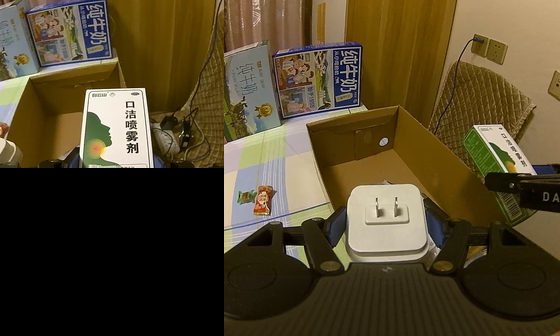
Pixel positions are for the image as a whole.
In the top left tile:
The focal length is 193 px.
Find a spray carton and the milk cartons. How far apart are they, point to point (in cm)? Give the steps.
Spray carton: pixel (116, 147), depth ≈ 12.7 cm
Milk cartons: pixel (70, 30), depth ≈ 59.8 cm
Offset in the image plane ≈ 31.8 cm
Depth offset = 59.8 - 12.7 = 47.1 cm
Distance = √(offset in the image plane² + depth offset²) = √(31.8² + 47.1²) = 56.8 cm
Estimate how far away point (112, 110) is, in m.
0.146
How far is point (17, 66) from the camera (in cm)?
62.5
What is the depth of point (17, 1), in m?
0.522
